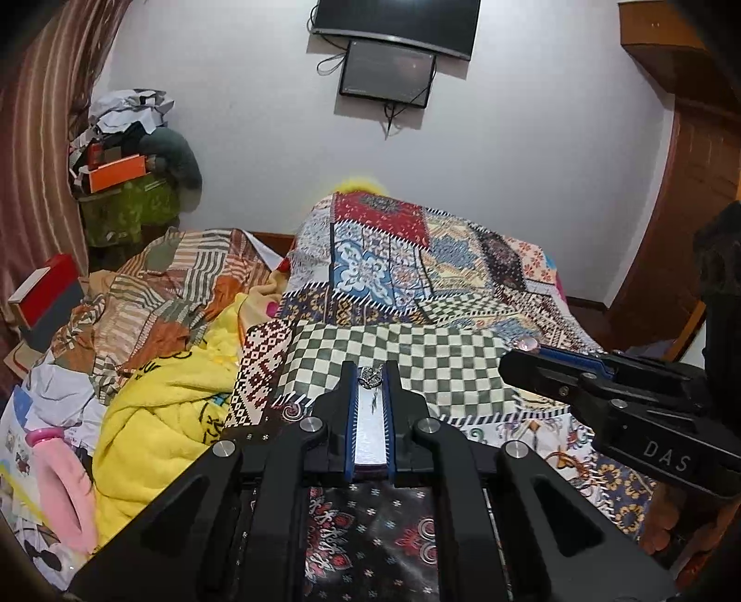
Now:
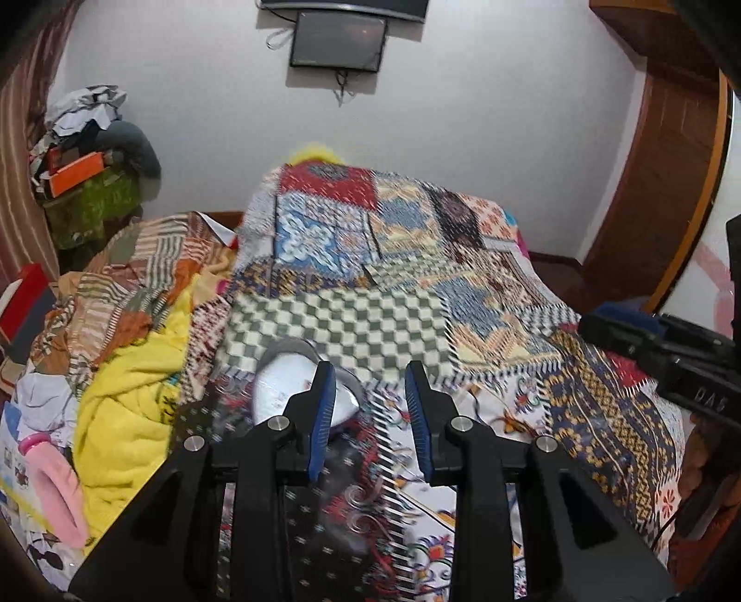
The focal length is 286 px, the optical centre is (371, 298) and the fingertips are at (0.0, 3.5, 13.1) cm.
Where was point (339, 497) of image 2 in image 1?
[411, 530]
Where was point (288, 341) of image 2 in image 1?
[358, 372]
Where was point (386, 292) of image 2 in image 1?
[452, 330]
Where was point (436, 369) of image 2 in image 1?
[501, 407]
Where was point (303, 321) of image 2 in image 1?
[372, 352]
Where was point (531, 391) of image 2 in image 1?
[580, 428]
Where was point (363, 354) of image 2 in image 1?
[432, 390]
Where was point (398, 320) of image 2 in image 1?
[464, 358]
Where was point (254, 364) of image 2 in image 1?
[322, 392]
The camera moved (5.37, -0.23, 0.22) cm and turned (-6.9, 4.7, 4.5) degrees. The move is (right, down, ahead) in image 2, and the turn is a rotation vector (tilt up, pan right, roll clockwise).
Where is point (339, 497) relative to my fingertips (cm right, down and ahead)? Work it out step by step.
In image 1: (411, 530)
Lens distortion: too large to triangulate
Depth by eye ≈ 18.1 cm
Right of the camera ≈ -2.5 cm
Down from the camera ≈ 15.5 cm
Offset = (right, down, depth) − fingertips = (-2.5, 15.5, 18.1) − (0.0, 3.5, 13.1) = (-2.5, 12.0, 5.0) cm
Would the fingertips close on that exact spot? no
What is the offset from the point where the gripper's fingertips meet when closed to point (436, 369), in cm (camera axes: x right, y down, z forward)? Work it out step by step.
In image 1: (501, 407)
Lens distortion: too large to triangulate
Depth by eye ≈ 28.2 cm
Right of the camera ≈ 6.7 cm
Down from the camera ≈ 7.4 cm
Offset = (right, down, depth) − fingertips = (6.7, 7.4, 28.2) − (0.0, 3.5, 13.1) = (6.7, 3.9, 15.1) cm
Would the fingertips close on that exact spot? no
